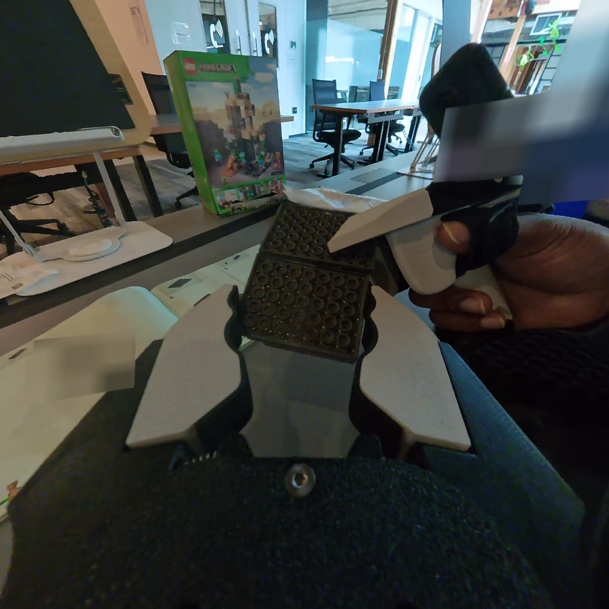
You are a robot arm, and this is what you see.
> Would you say the surface at (355, 399) or the surface at (354, 223) is farther from the camera?
the surface at (354, 223)
> Estimate the extra distance from the camera to the surface at (376, 67) compared with the surface at (449, 306). (Unit: meters)
4.73 m
> What's the as-the-crow-flies distance from the surface at (449, 306) to the surface at (356, 106) in meters?
3.62 m
> For this image, determine the depth of the surface at (196, 359). (Unit: meters)
0.08 m
> The surface at (356, 106) — depth in meters?
2.94 m
> How far off is the surface at (376, 67) from the surface at (128, 162) in meters?
4.81 m
> the camera and the surface at (128, 162) more than 2 m apart? Yes or no?
yes
